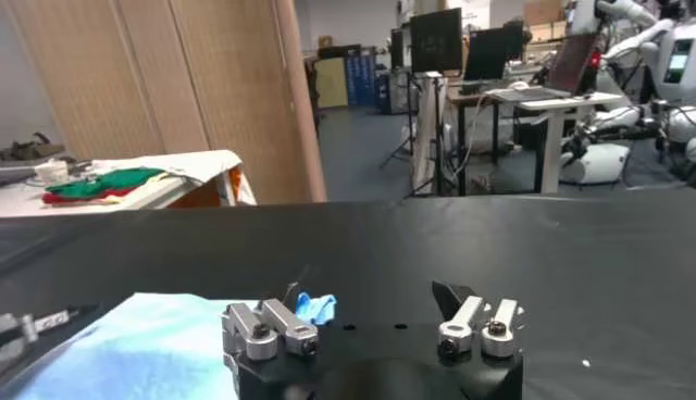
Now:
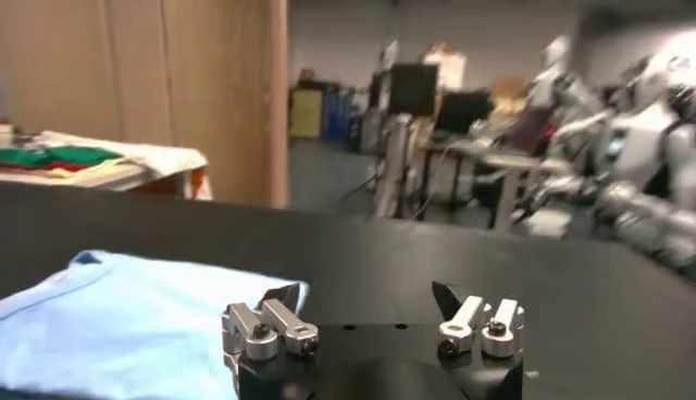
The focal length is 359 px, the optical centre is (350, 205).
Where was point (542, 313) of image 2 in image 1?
[595, 288]
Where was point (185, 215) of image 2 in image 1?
[223, 226]
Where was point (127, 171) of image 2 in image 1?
[170, 184]
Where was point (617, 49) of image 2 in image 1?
out of view
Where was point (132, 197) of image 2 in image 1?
[174, 214]
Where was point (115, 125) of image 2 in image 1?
[154, 138]
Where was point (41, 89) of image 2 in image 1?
[84, 115]
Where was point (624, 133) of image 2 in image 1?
[689, 45]
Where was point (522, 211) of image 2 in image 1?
[571, 153]
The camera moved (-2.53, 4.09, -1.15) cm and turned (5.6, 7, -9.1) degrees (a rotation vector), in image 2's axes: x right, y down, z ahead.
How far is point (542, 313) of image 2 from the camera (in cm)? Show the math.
Match in image 1: (595, 288)
Lens distortion: small
Without the rotation = (595, 288) rotated by (-5.6, -7, 9.1) degrees = (524, 352)
Shift in y = 352 − 313 = 39 px
Pixels from centre = 352 − 205 = 147 px
Depth = (focal length × move down − pixels from centre × move ahead) / shift = (359 × 4.09 − 147 × (-1.15)) / 39 = (1468.31 − (-169.05)) / 39 = 1637.36 / 39 = 42.0 cm
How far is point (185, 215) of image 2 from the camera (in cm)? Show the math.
Match in image 1: (223, 226)
Lens distortion: small
Without the rotation = (223, 226) rotated by (-5.6, -7, 9.1) degrees = (165, 238)
Shift in y = 238 − 215 = 23 px
Pixels from centre = 238 − 205 = 33 px
Depth = (focal length × move down − pixels from centre × move ahead) / shift = (359 × 4.09 − 33 × (-1.15)) / 23 = (1468.31 − (-37.95)) / 23 = 1506.26 / 23 = 65.5 cm
